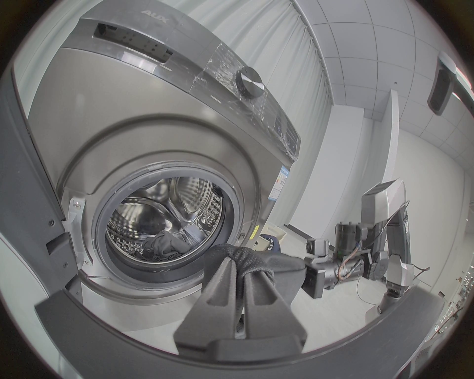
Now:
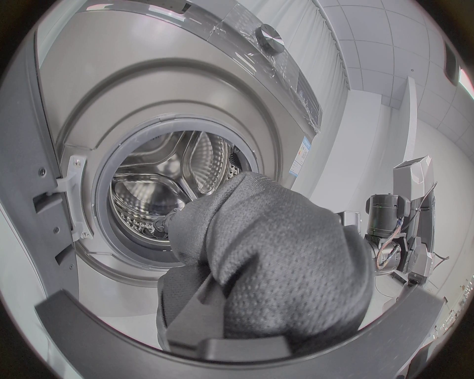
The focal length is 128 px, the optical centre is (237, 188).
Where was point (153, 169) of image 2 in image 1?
[142, 192]
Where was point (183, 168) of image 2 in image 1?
[170, 191]
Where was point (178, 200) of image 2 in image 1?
[165, 220]
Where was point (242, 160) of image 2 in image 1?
[224, 193]
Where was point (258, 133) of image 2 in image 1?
[238, 171]
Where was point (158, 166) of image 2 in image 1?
[146, 190]
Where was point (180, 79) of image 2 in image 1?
[166, 131]
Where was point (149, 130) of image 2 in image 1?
[142, 179]
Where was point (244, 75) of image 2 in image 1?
[225, 123]
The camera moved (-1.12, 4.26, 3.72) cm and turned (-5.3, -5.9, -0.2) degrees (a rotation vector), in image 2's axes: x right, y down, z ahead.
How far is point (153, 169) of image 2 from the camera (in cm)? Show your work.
In image 1: (142, 192)
Lens distortion: too large to triangulate
Depth ≈ 39.8 cm
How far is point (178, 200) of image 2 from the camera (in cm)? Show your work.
In image 1: (165, 220)
Lens distortion: too large to triangulate
Depth ≈ 53.1 cm
